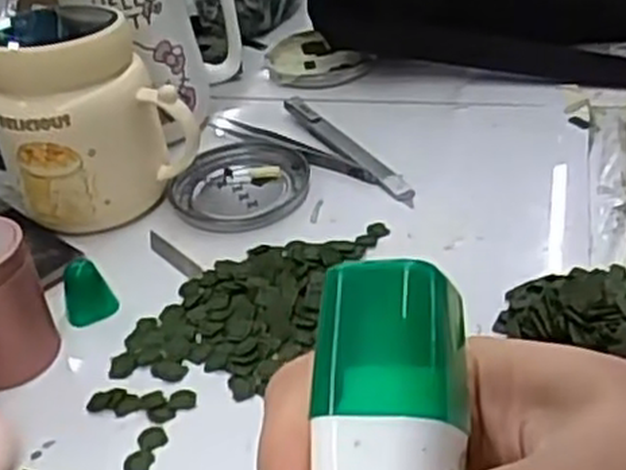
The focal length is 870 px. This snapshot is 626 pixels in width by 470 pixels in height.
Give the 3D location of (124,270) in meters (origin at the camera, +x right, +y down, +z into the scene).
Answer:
(-0.097, 0.018, 0.456)

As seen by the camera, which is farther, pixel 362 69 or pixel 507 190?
pixel 362 69

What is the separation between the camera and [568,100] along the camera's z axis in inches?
21.51

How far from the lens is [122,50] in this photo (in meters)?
0.452

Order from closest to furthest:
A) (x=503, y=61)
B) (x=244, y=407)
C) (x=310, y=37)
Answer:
(x=244, y=407) < (x=503, y=61) < (x=310, y=37)

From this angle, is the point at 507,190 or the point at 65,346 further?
the point at 507,190

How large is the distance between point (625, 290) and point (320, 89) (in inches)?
10.80

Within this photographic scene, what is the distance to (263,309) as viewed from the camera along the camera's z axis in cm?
40.8

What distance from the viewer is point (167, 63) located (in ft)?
1.710

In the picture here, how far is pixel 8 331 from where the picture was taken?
15.53 inches

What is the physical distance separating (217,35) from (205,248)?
236 millimetres

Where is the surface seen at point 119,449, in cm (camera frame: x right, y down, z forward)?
(-7.8, 8.7, 36.0)

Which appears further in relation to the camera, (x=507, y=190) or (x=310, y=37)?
(x=310, y=37)

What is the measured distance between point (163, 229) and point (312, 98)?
0.525ft

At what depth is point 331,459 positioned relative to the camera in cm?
14.6

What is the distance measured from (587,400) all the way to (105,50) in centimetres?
32.7

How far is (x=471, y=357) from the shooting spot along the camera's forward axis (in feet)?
0.653

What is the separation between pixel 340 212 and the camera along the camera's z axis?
0.476 meters

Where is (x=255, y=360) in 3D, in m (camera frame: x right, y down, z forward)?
(-0.025, 0.055, 0.387)

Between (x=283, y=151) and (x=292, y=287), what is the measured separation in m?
0.129

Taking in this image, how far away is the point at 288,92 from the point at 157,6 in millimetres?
124

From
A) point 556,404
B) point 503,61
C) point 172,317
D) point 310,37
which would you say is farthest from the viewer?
point 310,37

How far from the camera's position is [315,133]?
1.760 feet
